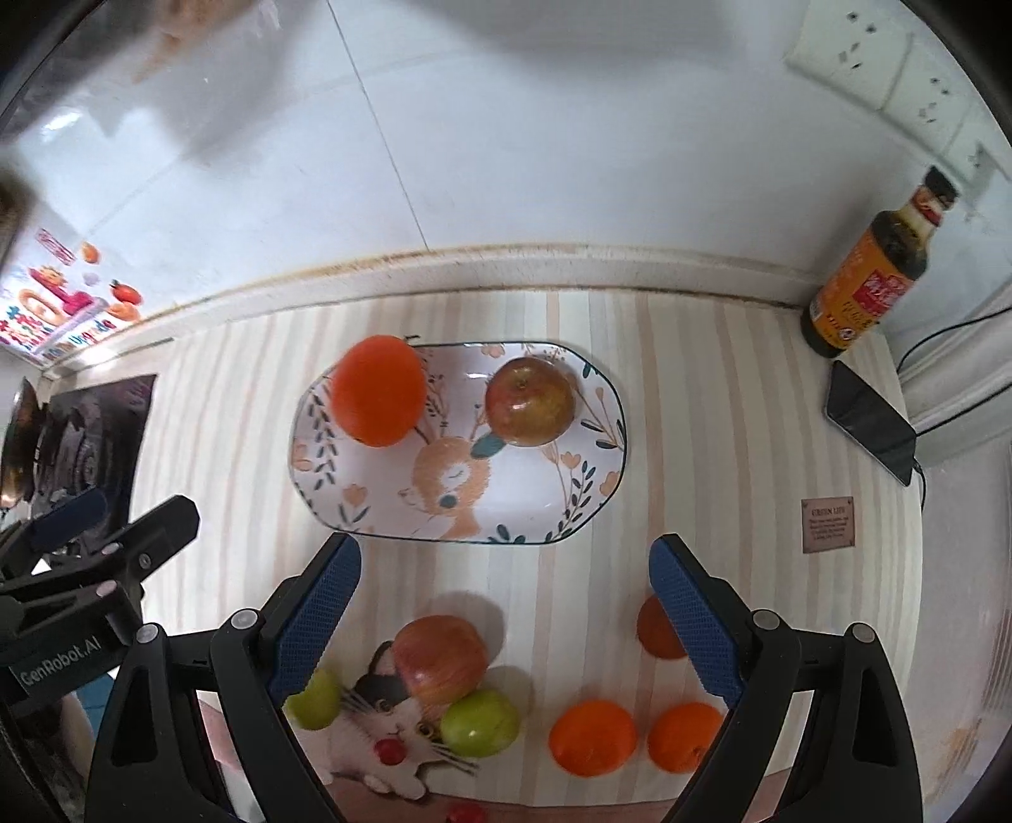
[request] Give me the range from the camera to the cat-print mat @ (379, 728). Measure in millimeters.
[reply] The depth is 254 mm.
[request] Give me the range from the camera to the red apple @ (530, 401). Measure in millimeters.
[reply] The depth is 260 mm.
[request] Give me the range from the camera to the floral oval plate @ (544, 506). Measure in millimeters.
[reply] The depth is 289 mm.
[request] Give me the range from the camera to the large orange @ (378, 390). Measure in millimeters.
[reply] The depth is 261 mm.
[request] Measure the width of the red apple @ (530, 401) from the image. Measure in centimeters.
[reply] Roughly 6.3 cm.
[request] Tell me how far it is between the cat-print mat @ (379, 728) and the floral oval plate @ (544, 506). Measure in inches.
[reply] I'd say 9.7 in.
